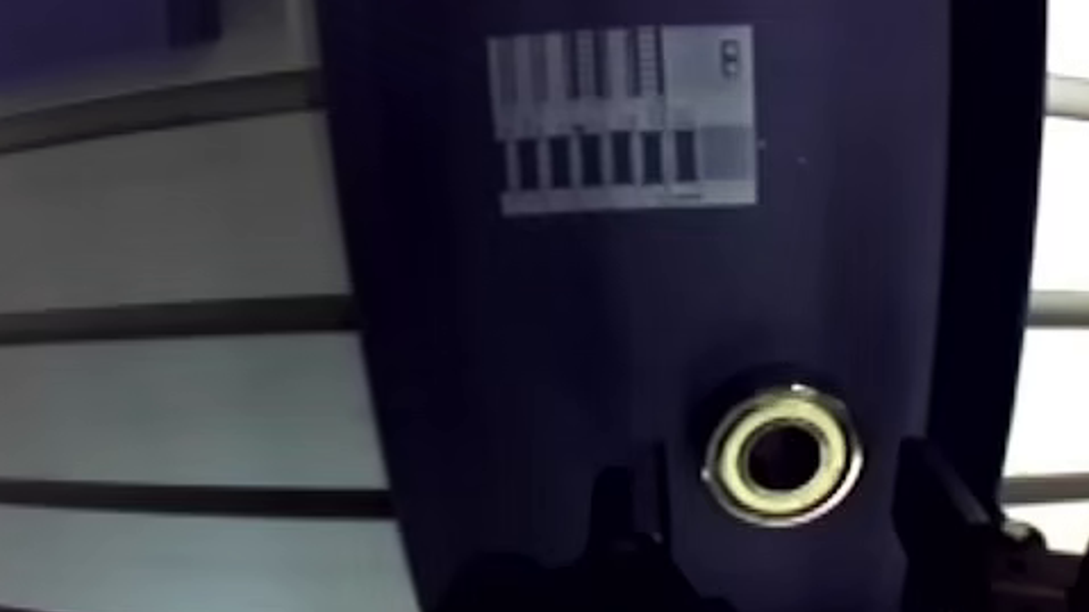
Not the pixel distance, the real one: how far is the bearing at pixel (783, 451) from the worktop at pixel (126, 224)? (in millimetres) Approximately 158 mm.
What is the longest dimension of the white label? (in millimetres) That's around 50 mm.
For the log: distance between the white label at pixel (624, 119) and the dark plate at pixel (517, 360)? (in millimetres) 55 mm
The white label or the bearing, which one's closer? Looks like the white label.
